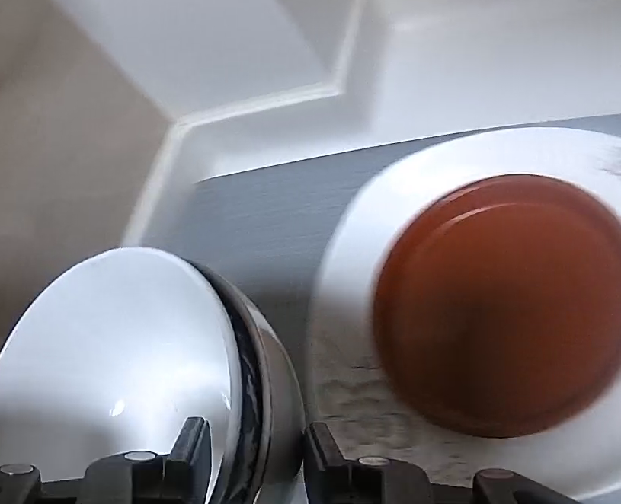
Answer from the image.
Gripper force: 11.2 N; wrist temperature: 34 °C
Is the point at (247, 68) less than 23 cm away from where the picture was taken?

No.

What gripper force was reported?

11.2 N

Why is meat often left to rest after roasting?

Resting helps the meat keep more of its juices when it is cut.

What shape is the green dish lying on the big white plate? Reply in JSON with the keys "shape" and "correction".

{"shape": "round", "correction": "The dish is reddish-brown, not green."}

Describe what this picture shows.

A dark gripper is over a stack of bowls with a white one on top, next to a large pale plate holding a round reddish-brown dish on a grey surface.

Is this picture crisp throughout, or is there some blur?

There is some blur, and the picture looks soft overall.

